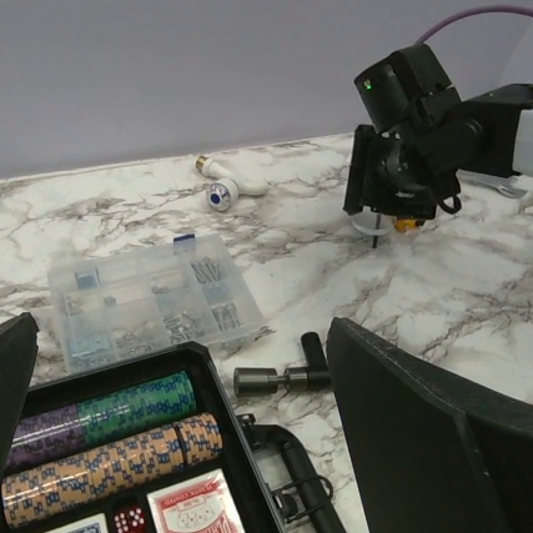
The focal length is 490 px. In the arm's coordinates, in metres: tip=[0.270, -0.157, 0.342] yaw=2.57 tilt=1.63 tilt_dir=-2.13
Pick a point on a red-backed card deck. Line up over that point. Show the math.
Red-backed card deck: at (194, 512)
Going straight down, the gripper lands: below the image
Gap right in the image ≈ 0.022 m
Gap up in the image ≈ 0.036 m
Image right, in the arm's axes = (cos(yaw), sin(yaw)) = (cos(2.57), sin(2.57)) = (-0.841, 0.541)
Image up, in the arm's axes = (-sin(yaw), cos(yaw)) = (-0.541, -0.841)
Move = gap right * image right + gap up * image up = 0.022 * (-0.841, 0.541) + 0.036 * (-0.541, -0.841) = (-0.038, -0.018) m
Goal = tip + move = (0.270, -0.157) + (-0.038, -0.018) = (0.232, -0.175) m
Length of the move = sqrt((-0.038)^2 + (-0.018)^2) = 0.042 m
Lined up to begin with (within 0.02 m)? 0.042 >= 0.02, so no
